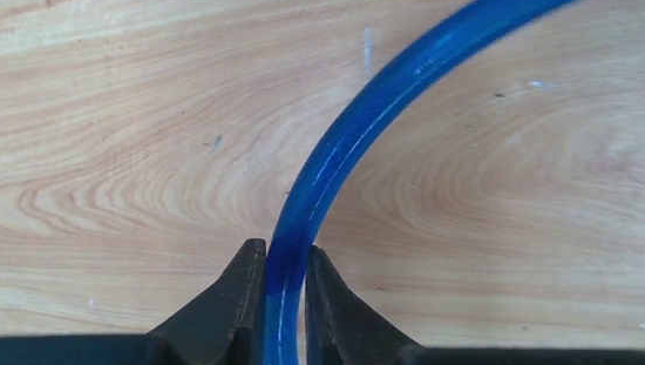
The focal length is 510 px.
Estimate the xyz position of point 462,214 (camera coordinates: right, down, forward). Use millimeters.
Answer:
(47, 11, 176)

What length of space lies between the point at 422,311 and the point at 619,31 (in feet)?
0.359

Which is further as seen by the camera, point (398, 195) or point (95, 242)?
point (95, 242)

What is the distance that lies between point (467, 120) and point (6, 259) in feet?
0.714

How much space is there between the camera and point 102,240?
0.216 metres

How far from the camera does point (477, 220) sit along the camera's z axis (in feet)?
0.574

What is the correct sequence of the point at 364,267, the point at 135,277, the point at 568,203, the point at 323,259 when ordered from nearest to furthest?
1. the point at 323,259
2. the point at 568,203
3. the point at 364,267
4. the point at 135,277

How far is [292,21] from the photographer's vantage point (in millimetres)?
175

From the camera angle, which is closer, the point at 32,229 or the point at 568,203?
the point at 568,203

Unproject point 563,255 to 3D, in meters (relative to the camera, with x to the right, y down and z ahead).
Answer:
(0.079, 0.024, 0.171)

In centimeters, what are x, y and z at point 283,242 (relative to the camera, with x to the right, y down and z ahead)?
(-1.1, 1.6, 13.4)

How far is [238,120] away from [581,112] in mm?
114

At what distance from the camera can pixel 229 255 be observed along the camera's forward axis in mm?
202

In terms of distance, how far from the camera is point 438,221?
178mm

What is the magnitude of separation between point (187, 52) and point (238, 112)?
0.097 feet

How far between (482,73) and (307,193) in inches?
2.87

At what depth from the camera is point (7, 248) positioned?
231mm

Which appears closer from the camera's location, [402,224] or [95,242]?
[402,224]

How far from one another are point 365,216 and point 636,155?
8.6 centimetres

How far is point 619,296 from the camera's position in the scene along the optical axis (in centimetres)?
17.0

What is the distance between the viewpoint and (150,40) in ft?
0.621

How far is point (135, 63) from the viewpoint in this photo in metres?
0.193

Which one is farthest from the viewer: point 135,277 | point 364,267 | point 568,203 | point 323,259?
point 135,277
